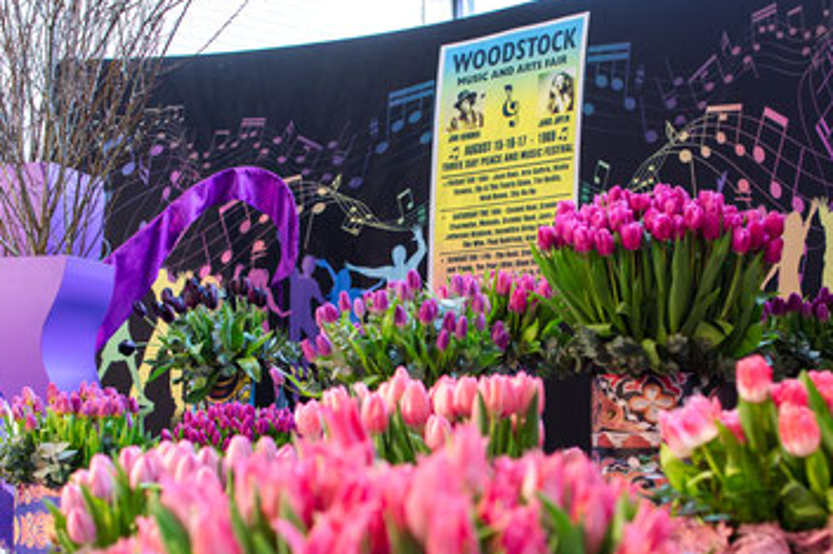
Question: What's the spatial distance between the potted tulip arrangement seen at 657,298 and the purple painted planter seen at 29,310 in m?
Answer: 1.82

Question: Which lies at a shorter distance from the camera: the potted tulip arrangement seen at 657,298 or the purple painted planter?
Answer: potted tulip arrangement

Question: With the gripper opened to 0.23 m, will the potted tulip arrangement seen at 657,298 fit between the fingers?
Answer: No.

